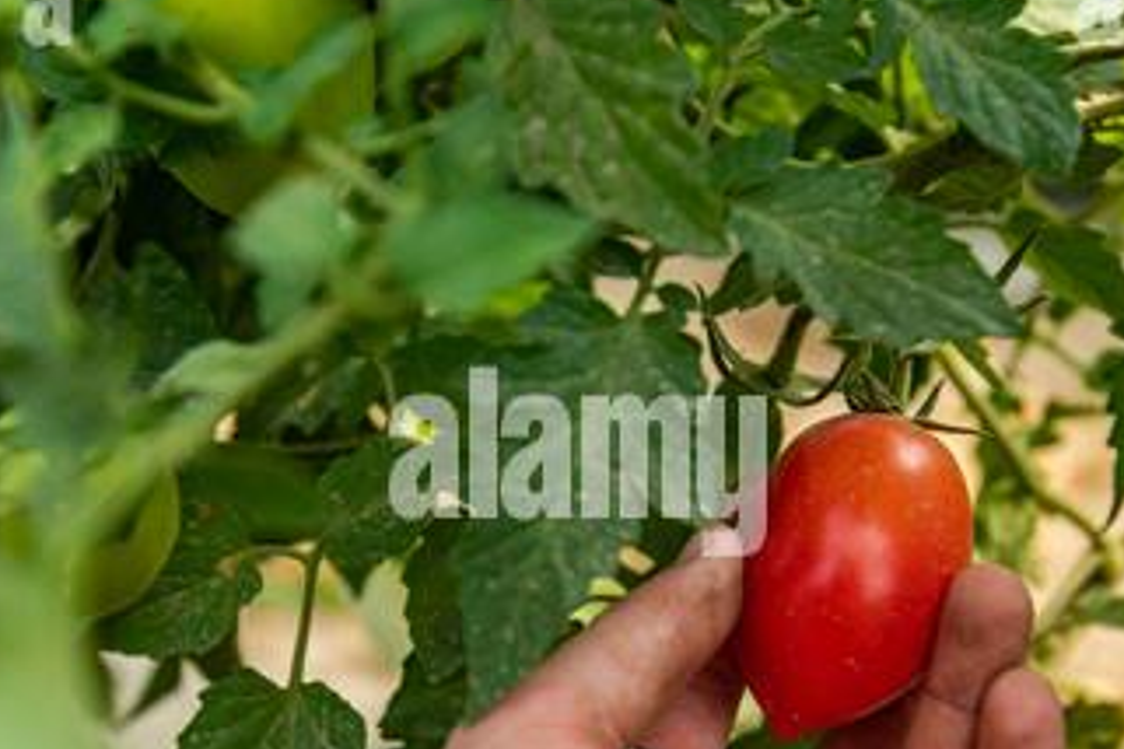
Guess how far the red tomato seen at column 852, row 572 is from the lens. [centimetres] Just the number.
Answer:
64.8
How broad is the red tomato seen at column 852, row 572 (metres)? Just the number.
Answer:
0.038
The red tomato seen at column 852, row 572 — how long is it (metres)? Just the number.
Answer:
0.067
